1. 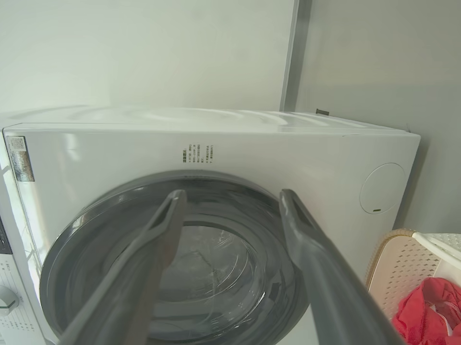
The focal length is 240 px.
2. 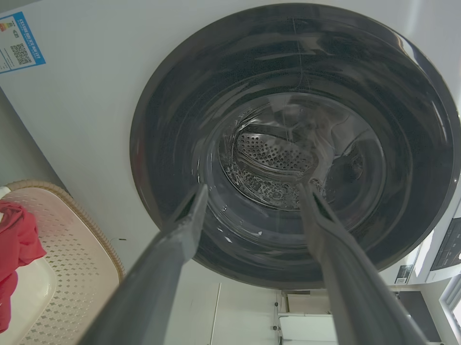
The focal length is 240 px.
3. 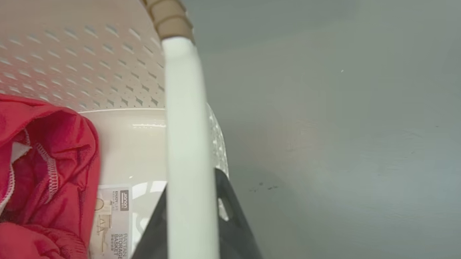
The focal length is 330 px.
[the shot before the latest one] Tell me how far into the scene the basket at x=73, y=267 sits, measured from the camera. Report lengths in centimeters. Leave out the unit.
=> 42.1
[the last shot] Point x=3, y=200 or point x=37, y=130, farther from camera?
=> point x=37, y=130
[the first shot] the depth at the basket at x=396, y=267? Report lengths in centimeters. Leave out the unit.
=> 37.8
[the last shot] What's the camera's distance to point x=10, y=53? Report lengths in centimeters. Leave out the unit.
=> 21.0
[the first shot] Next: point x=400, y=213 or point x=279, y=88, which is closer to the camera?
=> point x=400, y=213
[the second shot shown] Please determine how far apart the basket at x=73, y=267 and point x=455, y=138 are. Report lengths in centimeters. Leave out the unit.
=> 60.5
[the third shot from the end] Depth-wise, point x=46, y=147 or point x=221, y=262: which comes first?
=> point x=46, y=147
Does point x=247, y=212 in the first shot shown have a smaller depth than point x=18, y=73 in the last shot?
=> No
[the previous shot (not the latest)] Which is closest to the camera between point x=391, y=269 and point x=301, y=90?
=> point x=301, y=90
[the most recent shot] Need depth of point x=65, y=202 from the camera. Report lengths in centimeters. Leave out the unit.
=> 22.8
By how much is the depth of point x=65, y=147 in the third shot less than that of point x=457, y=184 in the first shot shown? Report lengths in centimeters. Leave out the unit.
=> 12.3
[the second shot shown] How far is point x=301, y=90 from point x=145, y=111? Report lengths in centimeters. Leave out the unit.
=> 19.4
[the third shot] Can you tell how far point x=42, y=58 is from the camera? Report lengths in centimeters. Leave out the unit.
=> 21.5
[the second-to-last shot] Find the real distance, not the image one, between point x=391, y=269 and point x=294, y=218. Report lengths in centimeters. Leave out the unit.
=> 21.2
